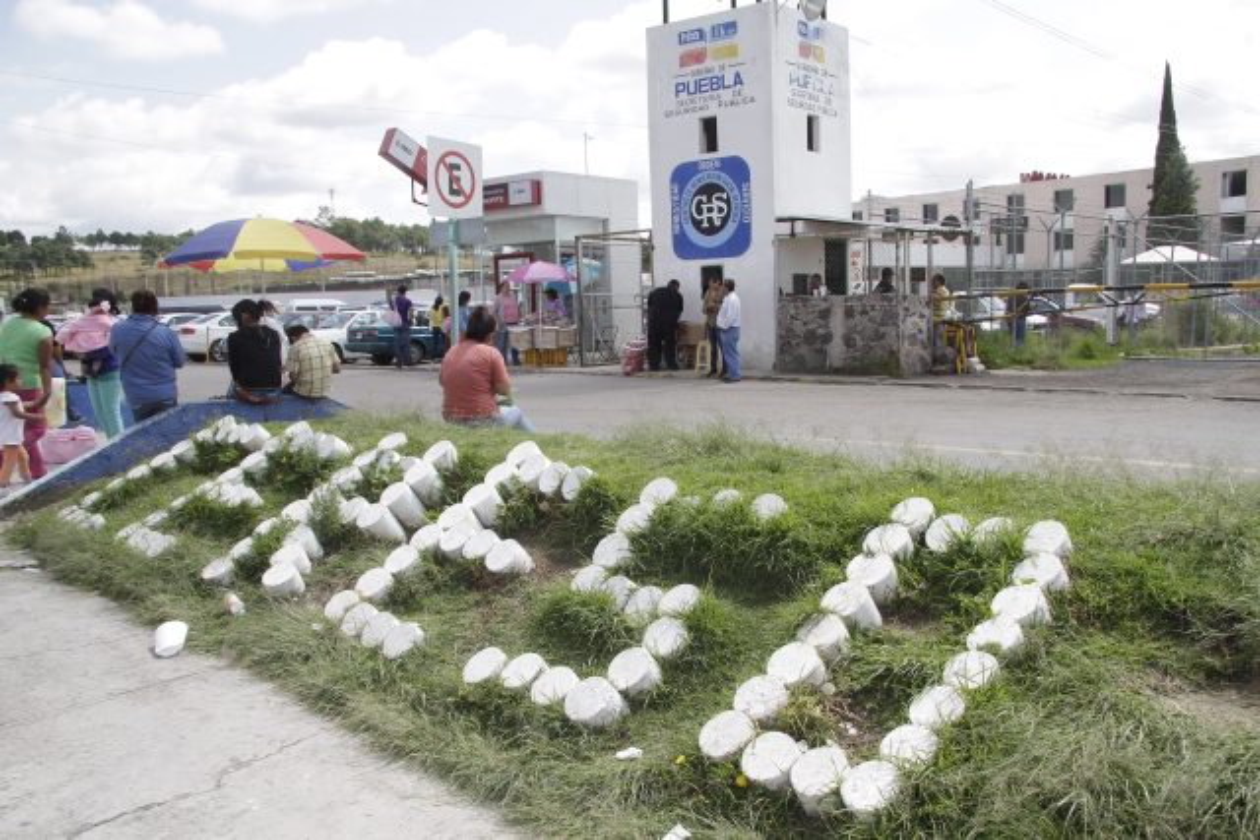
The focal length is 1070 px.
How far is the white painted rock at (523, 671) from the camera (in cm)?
436.3
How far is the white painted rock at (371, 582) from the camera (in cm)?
552.3
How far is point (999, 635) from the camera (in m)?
3.750
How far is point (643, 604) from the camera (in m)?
4.676
